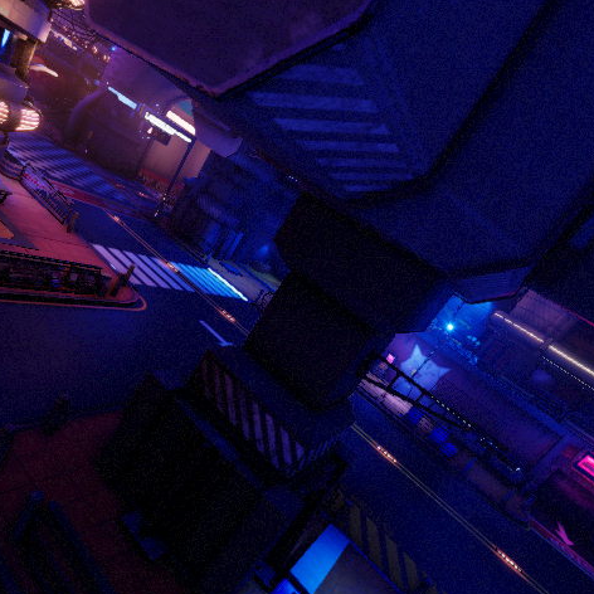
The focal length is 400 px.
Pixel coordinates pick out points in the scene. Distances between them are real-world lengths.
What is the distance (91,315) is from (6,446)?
821 cm

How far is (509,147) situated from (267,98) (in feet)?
11.4

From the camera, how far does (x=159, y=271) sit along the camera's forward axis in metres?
23.3

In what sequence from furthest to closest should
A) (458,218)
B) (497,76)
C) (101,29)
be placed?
1. (458,218)
2. (497,76)
3. (101,29)

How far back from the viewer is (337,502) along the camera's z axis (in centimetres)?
1298

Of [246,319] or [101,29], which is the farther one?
[246,319]

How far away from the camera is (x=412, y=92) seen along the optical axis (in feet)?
11.7

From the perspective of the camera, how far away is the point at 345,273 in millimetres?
7150

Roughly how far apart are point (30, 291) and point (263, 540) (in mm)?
11603

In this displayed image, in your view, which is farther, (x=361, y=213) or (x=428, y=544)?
(x=428, y=544)

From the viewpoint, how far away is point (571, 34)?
16.1ft

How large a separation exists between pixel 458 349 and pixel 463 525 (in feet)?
47.0

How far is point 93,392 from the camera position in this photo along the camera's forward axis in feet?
35.8

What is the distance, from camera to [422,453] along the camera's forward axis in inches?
850

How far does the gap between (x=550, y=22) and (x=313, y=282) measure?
15.3 feet

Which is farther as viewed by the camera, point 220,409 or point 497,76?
point 220,409

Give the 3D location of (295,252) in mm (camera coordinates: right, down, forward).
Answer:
(-61, -795, 7604)

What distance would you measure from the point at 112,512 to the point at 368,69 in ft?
28.7

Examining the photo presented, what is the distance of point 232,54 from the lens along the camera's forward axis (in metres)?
2.88

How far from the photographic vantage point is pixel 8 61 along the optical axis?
47.7ft

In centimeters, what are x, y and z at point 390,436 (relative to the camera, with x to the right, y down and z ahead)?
(494, 750, 2122)

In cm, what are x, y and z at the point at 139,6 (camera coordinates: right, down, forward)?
(-126, -226, 331)

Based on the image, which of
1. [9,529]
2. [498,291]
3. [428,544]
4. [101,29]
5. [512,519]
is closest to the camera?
[101,29]
